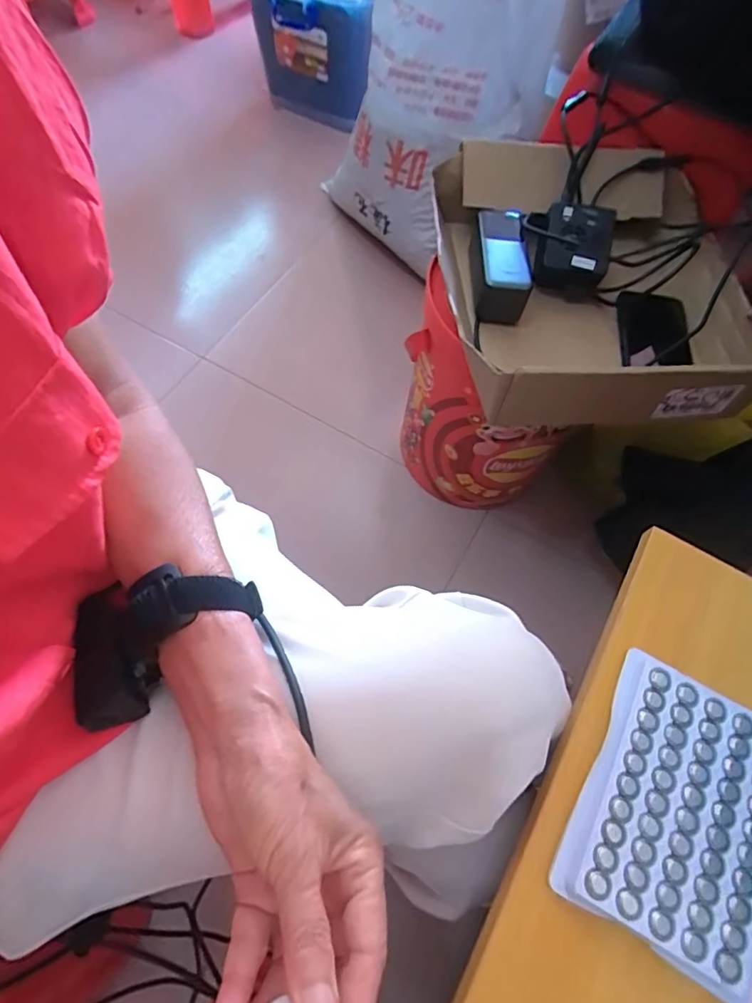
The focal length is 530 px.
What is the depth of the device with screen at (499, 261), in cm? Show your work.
Endpoints: (503, 210), (503, 325)
Actual size ≈ 13.4 cm
Size in the image = 325 − 210 = 115 px
Depth = focal length × actual size ÷ size in the image = 530 × 13.4 ÷ 115 = 61.8 cm
